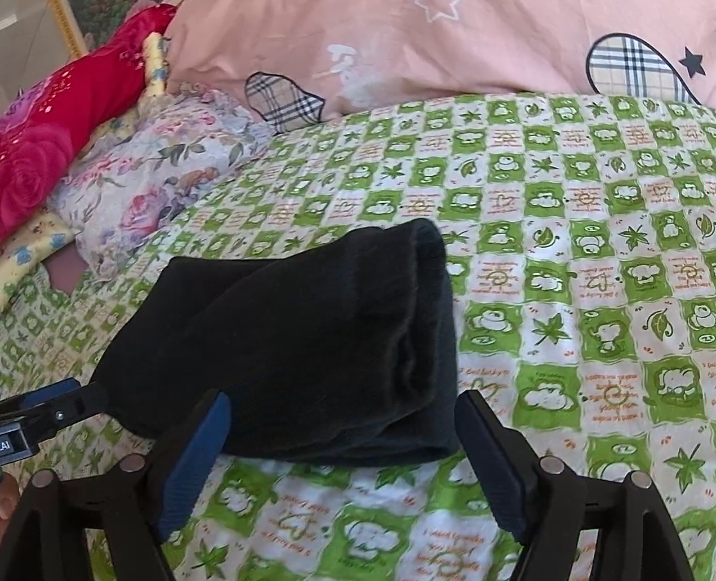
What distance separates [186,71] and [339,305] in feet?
2.120

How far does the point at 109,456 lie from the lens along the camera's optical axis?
0.214 metres

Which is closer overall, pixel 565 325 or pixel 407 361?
pixel 407 361

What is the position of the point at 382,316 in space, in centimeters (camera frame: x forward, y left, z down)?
(14.8, -1.0, 1.1)

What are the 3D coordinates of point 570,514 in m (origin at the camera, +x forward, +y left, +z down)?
(0.052, -0.046, 0.047)

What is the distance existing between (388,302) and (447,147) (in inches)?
10.88

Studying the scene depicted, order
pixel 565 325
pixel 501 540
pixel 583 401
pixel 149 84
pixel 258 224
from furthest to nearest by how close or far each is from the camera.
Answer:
1. pixel 149 84
2. pixel 258 224
3. pixel 565 325
4. pixel 583 401
5. pixel 501 540

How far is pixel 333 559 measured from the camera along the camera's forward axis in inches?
5.27

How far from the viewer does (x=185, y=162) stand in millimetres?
519

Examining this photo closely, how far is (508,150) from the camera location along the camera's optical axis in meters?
0.321

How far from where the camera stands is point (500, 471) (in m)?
0.075

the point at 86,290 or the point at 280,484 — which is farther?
the point at 86,290

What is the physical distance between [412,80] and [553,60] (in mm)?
198

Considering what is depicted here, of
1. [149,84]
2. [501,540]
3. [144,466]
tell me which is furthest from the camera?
[149,84]

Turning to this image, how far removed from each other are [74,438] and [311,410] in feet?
0.970

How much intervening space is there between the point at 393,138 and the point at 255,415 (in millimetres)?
360

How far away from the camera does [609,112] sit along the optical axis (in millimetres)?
282

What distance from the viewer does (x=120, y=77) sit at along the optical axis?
47.3 centimetres

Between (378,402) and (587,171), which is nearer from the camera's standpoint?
(378,402)

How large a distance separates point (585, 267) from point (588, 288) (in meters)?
0.023

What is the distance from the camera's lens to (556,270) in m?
0.231

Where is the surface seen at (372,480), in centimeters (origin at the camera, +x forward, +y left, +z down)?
(16.5, -0.8, 10.1)

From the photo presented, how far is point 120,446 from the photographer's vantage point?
0.219 metres
